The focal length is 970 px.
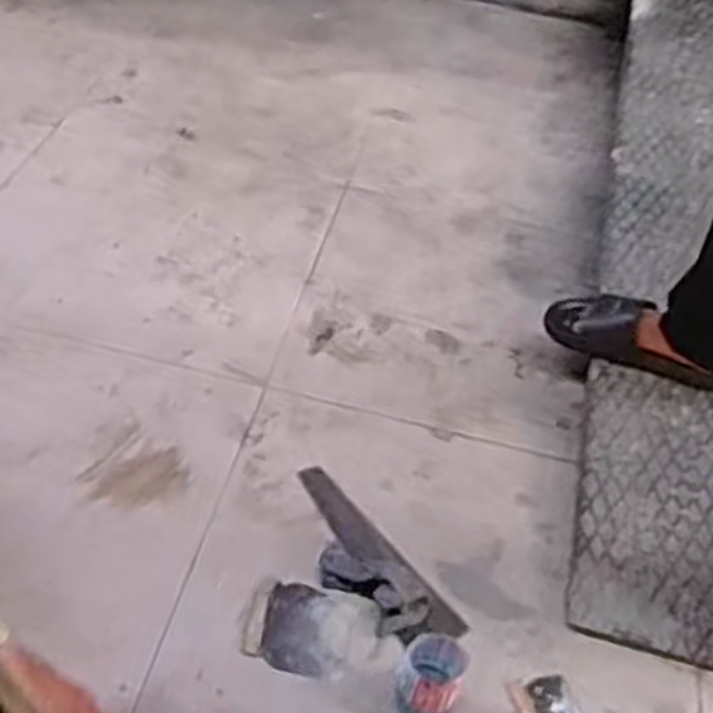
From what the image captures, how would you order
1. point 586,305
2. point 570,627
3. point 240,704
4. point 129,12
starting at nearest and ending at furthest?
point 240,704 → point 570,627 → point 586,305 → point 129,12

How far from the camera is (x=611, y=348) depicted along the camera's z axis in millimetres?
1436

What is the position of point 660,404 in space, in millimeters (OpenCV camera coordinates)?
(412, 66, 1389)

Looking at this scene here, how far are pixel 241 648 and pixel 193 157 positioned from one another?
1007 mm

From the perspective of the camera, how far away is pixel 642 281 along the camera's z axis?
5.148 ft

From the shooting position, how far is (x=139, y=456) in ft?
4.067

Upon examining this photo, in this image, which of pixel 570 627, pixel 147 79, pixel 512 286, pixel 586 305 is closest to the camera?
pixel 570 627

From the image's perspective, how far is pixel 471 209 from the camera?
1777 millimetres

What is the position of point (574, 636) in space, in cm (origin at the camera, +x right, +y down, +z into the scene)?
(24.5, 32.0, 113.8)

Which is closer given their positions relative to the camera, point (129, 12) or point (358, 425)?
point (358, 425)

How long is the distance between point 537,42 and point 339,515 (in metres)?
1.474

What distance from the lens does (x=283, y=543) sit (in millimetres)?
1182

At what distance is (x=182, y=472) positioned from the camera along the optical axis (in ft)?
4.060

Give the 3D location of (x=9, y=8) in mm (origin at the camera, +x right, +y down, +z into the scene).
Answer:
(-788, -792, 2136)

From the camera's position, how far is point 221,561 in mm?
1144

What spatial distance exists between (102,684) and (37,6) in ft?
5.560

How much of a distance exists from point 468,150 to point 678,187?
1.295 ft

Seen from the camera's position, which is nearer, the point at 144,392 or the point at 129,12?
the point at 144,392

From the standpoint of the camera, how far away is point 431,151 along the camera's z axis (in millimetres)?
1891

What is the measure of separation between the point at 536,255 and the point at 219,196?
55.6 cm

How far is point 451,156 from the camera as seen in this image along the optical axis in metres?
1.885

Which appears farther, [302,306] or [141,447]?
[302,306]

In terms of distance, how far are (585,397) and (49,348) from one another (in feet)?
2.523
